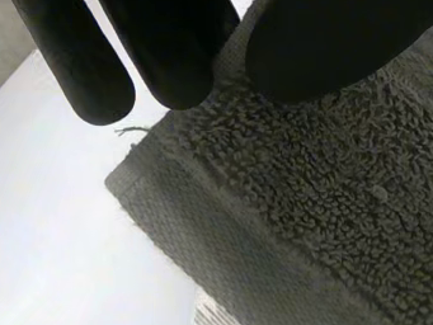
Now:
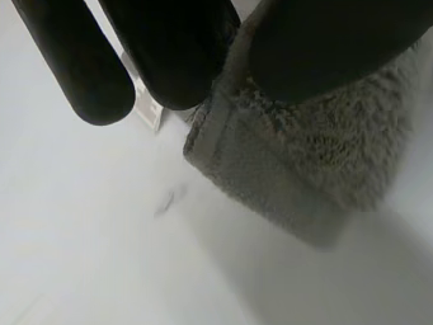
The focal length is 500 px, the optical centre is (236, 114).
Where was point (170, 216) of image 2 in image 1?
out of view
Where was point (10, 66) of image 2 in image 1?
[44, 146]
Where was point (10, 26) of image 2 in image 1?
[45, 98]
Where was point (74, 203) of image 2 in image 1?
out of view
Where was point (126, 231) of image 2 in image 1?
out of view
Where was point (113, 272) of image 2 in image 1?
out of view
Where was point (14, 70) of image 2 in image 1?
[48, 151]
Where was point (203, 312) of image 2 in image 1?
out of view
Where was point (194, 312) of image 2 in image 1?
out of view
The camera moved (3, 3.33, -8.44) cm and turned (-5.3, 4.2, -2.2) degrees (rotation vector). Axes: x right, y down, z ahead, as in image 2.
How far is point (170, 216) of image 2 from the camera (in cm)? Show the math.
Match in image 1: out of view, so can't triangulate
Estimated depth ≈ 31.3 cm
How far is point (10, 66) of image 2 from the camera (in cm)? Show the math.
Match in image 1: (44, 146)
Lens distortion: small
Without the rotation = (44, 146) rotated by (5.3, -4.2, 2.2) degrees = (1, 92)
Parallax in y = 92 - 66 = 26 px
Pixels from centre = 92 - 114 = -22 px
Depth = (focal length × move down - pixels from centre × move ahead) / parallax = (500 × 3.33 - (-22) × (-8.44)) / 26 = (1665 - 185.68) / 26 = 1479.32 / 26 = 56.9 cm
